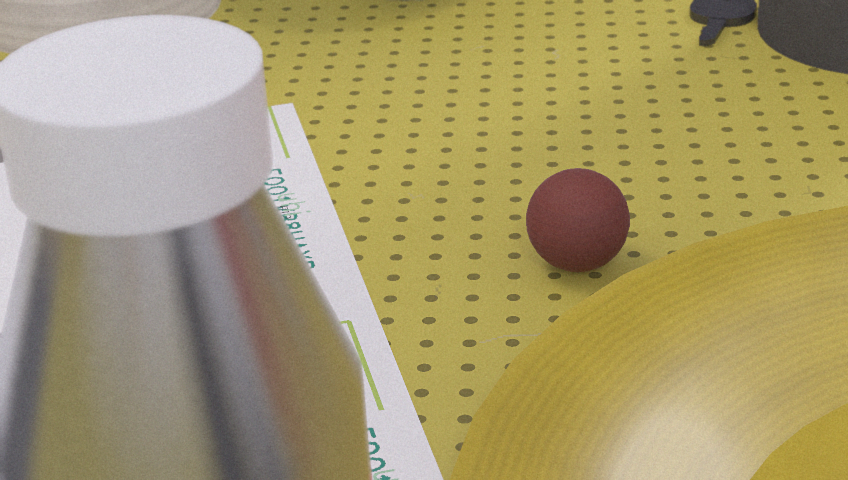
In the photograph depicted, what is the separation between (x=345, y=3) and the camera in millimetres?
585

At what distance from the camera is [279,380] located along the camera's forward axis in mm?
192

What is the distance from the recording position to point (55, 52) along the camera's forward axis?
0.19 m

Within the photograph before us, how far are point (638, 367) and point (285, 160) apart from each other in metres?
0.16

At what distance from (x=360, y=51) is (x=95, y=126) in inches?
14.86

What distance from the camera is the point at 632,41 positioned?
54.4cm

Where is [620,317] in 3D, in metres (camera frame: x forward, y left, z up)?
(0.369, -0.043, -0.017)

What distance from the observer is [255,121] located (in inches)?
7.29

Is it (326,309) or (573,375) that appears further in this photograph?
(573,375)

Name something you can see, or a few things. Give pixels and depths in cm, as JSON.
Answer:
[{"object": "ball", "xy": [577, 220], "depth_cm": 40.5}]

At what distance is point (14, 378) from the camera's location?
194mm

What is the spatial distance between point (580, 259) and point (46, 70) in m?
0.24

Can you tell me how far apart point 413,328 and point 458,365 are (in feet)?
0.06

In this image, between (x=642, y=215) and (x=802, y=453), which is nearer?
(x=802, y=453)

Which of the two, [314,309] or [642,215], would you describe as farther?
[642,215]

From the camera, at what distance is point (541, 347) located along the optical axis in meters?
0.36

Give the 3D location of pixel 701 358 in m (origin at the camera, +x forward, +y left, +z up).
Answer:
(0.364, -0.060, -0.026)

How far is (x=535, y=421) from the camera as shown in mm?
338
